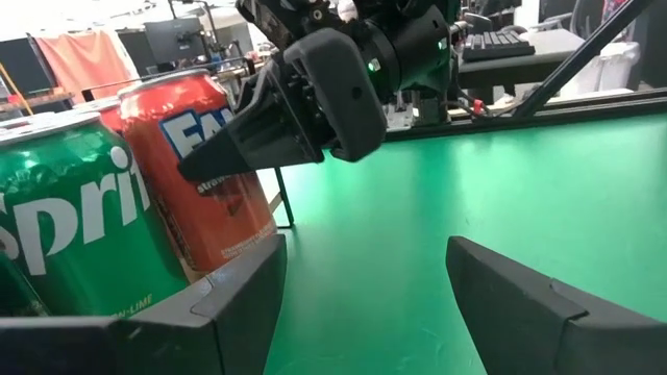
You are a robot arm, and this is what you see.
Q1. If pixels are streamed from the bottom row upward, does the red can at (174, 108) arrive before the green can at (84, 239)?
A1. No.

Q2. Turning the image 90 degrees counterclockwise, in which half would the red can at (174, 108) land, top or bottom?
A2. Bottom.

